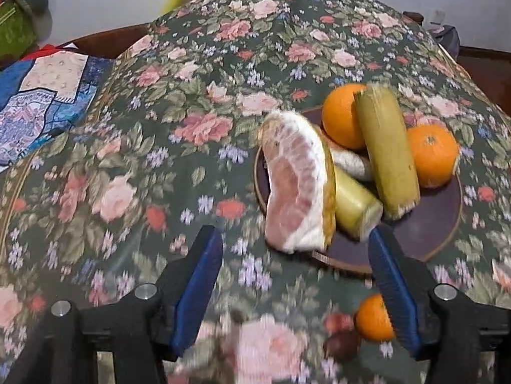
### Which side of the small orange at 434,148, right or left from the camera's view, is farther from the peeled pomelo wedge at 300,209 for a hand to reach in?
right

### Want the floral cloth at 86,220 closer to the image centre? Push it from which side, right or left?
left

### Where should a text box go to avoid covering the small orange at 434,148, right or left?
left

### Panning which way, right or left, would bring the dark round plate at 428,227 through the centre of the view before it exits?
right

